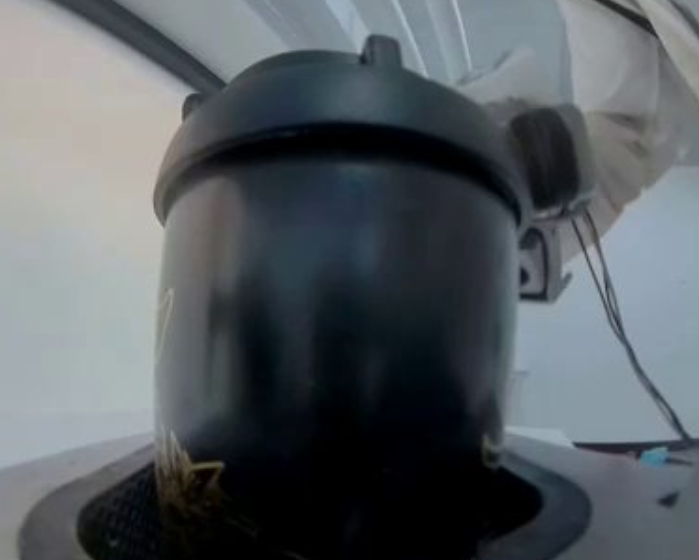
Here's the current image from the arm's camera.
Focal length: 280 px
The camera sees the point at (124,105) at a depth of 64 centimeters.
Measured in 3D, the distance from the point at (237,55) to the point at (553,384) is 280 centimeters.
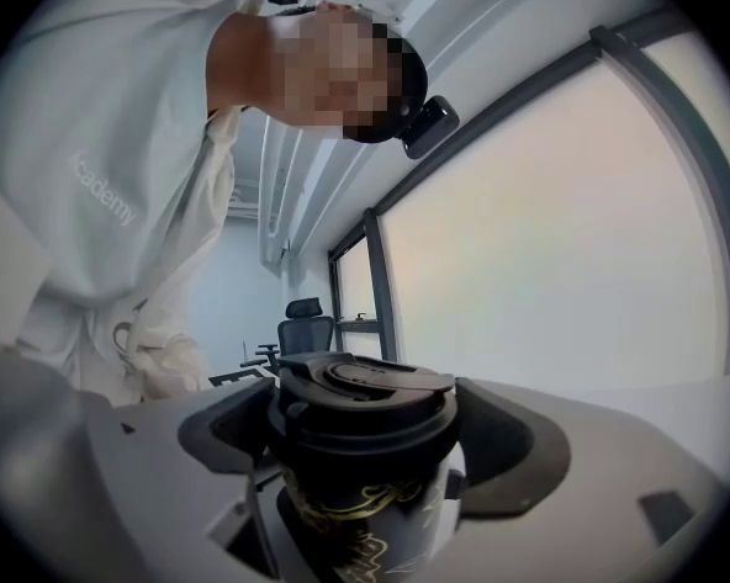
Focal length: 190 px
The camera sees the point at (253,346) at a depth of 262 centimeters.
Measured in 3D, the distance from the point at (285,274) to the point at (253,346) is 127 centimeters.
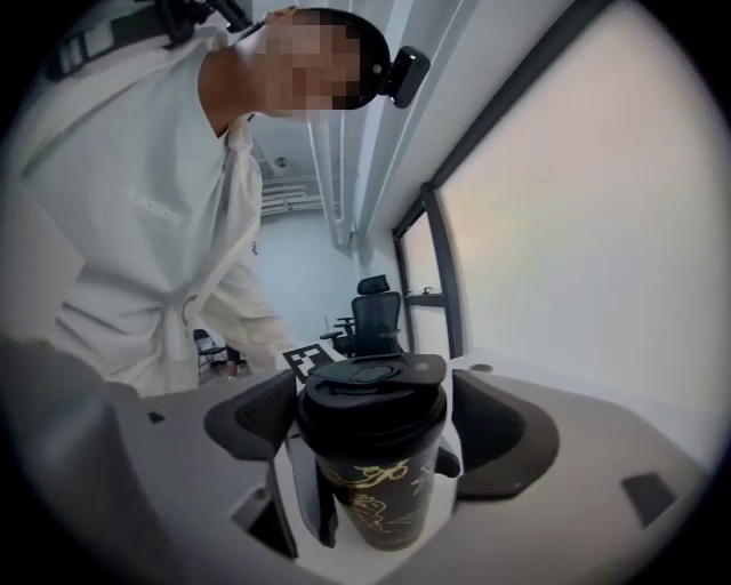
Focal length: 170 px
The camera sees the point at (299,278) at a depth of 319 centimeters.
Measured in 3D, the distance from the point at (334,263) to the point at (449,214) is 246 centimeters.
